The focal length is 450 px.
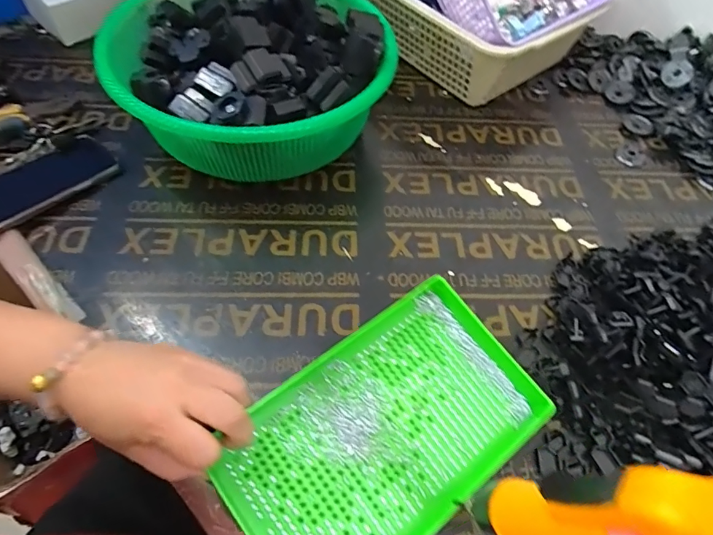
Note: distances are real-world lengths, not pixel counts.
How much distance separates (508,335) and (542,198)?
20.9 centimetres

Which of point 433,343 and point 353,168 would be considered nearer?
point 433,343

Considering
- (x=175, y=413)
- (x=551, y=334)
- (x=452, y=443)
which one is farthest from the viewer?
(x=551, y=334)

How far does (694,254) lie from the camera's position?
48.8cm

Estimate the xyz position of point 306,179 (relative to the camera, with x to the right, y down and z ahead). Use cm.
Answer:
(-6.2, -10.9, 56.0)

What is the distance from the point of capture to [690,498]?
131mm

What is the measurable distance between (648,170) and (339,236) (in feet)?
1.453

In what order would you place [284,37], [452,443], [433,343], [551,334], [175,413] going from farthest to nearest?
[284,37] → [551,334] → [433,343] → [452,443] → [175,413]

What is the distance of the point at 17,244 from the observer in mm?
481

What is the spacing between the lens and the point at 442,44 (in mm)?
635

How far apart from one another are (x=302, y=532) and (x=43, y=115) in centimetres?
57.6

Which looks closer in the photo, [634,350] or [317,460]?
[317,460]

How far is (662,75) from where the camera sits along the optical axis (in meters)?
0.697

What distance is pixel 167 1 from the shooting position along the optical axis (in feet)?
1.797

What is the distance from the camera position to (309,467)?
343mm

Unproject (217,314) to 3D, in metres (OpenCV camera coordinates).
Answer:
(-0.141, 0.048, 0.458)

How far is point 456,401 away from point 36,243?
0.468 metres

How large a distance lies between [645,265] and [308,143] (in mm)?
390

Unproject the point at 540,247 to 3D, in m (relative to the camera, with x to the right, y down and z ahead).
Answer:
(0.219, -0.023, 0.535)

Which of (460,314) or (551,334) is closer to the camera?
(460,314)

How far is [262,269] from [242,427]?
22.4 centimetres

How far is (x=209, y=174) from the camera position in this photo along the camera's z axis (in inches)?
20.73

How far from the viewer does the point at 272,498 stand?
0.330 m
